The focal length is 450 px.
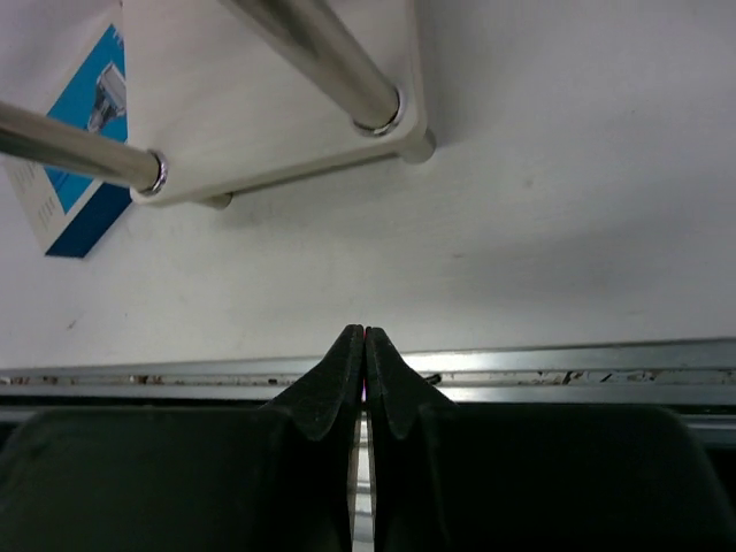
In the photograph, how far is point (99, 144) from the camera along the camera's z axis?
245mm

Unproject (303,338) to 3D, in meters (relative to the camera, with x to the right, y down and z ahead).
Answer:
(-0.043, 0.044, 0.312)

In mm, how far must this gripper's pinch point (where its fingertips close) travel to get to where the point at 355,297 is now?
148

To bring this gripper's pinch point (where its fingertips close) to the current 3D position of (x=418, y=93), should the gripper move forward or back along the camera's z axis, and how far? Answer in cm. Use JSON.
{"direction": "forward", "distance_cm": 7.4}

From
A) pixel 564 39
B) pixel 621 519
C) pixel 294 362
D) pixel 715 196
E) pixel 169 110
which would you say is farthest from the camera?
pixel 294 362

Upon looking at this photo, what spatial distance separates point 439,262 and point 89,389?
334 millimetres

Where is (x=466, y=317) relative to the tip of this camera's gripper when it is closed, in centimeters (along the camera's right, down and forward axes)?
(6.2, 0.7, 11.9)

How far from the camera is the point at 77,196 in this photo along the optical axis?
0.362 m

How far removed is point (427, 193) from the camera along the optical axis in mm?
280

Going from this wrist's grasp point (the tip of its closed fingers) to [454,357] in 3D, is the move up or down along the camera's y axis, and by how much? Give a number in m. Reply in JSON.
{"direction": "down", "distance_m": 0.030}

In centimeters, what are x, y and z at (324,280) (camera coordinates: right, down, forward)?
(-2.7, 0.4, 30.6)

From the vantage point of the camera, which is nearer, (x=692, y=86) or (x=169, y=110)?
(x=692, y=86)

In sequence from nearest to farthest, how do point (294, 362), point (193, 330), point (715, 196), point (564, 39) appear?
point (715, 196)
point (564, 39)
point (294, 362)
point (193, 330)

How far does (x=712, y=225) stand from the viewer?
221 mm

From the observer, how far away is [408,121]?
22.0 cm

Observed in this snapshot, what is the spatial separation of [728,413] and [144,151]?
348 millimetres

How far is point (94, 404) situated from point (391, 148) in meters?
0.350

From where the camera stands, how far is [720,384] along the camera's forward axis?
8.53 inches

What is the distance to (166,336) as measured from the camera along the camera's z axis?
1.188ft

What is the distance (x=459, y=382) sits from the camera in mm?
268

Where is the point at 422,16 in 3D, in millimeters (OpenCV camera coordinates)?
(36, -164, 286)

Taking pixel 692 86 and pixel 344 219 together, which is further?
pixel 344 219

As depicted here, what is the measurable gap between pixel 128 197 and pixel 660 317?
389mm

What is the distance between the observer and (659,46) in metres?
0.233

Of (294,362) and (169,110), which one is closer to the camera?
(169,110)

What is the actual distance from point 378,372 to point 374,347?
0.064 ft

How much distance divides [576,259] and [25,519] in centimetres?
25.7
